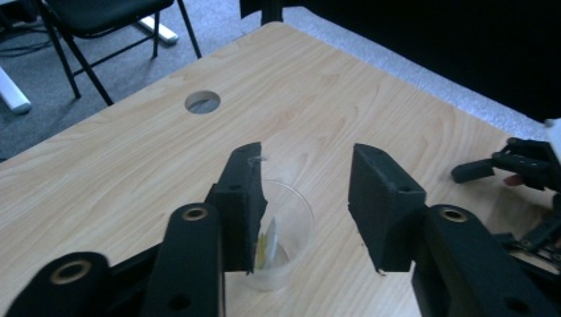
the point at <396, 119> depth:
40.1 centimeters.
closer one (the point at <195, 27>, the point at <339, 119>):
The point at <339, 119>.
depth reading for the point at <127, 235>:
28.8 centimeters.
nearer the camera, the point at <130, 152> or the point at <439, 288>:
The point at <439, 288>.
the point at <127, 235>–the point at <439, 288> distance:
29.6 centimeters.
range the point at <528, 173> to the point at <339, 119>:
21.3 centimeters.
